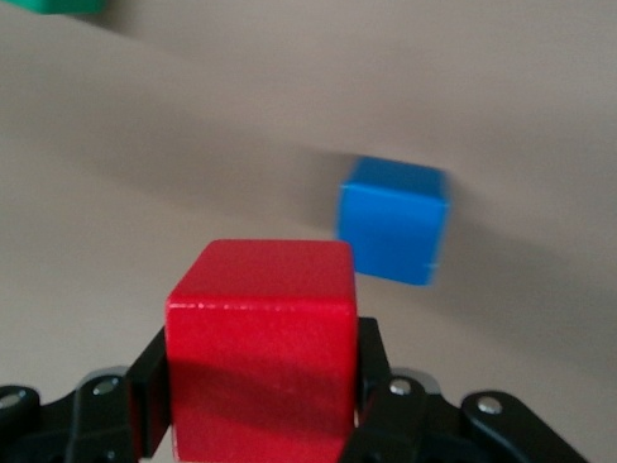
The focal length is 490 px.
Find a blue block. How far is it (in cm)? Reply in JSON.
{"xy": [395, 203], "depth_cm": 23.8}
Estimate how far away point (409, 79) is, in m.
0.264
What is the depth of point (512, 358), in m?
0.299
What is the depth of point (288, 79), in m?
0.279
